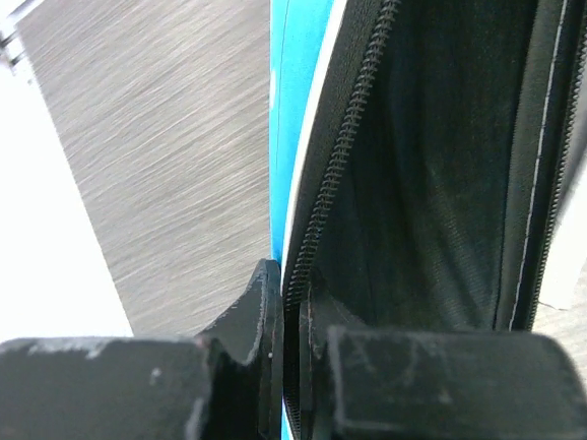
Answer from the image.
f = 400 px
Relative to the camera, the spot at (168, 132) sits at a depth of 42.3 centimetres.
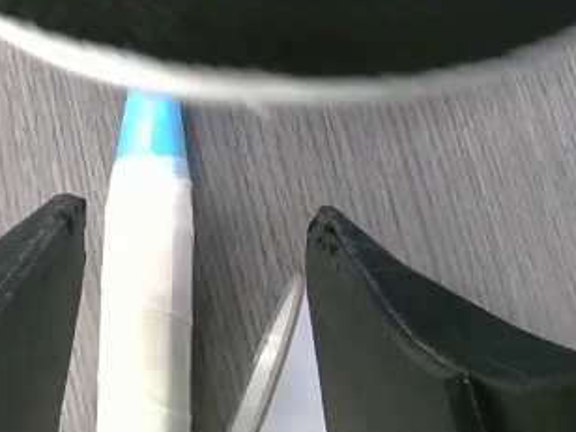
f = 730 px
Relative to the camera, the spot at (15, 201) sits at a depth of 22.0 centimetres.
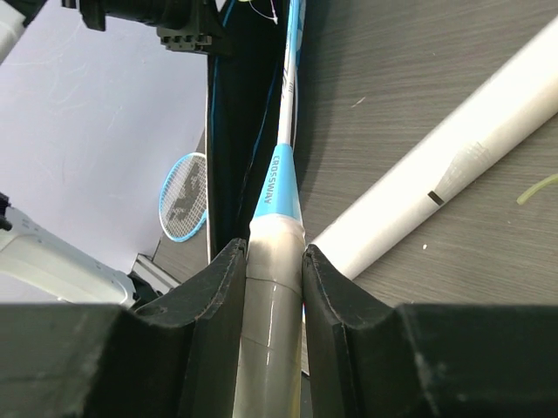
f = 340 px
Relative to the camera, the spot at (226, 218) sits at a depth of 47.3 centimetres.
